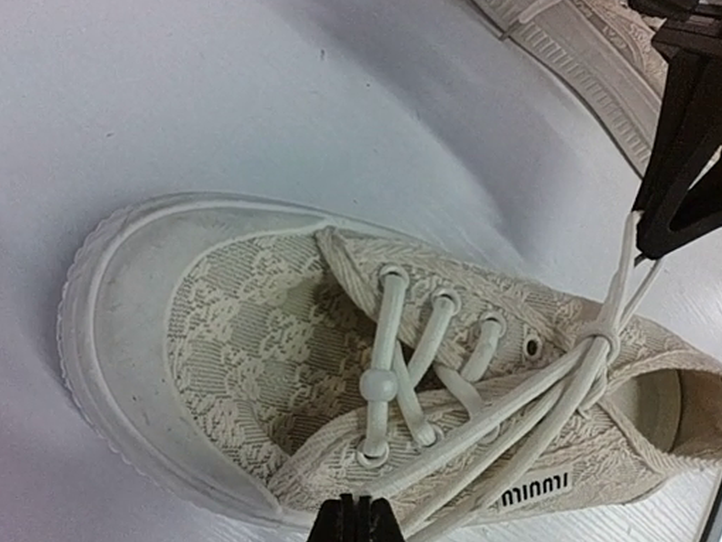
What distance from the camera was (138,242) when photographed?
106 millimetres

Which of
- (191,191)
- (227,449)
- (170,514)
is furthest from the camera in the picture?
(191,191)

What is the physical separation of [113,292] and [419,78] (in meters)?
0.169

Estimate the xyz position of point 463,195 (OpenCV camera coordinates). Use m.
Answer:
(0.045, -0.033, 0.208)

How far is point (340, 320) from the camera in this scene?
0.465 feet

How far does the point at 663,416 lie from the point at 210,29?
0.841ft

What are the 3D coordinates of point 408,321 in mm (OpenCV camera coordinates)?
(13, 13, 126)

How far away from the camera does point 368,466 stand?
0.118 m

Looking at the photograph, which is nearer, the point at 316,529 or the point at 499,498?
the point at 316,529

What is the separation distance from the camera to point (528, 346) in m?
0.134

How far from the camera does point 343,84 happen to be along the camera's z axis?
7.72 inches

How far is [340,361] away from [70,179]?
0.113 m

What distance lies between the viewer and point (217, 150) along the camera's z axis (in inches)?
6.68

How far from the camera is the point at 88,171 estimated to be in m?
0.150

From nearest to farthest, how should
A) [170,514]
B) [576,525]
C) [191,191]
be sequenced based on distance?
[170,514] < [191,191] < [576,525]

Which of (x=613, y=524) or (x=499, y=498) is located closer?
(x=499, y=498)

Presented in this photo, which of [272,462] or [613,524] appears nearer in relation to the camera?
[272,462]

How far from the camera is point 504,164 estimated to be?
22.1 cm

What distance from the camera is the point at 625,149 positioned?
26.1cm

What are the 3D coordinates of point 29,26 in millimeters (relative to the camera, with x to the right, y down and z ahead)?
(-136, -100, 147)

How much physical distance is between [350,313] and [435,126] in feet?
0.358

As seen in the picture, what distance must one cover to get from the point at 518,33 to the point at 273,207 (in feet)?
0.637

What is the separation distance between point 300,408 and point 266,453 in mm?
22
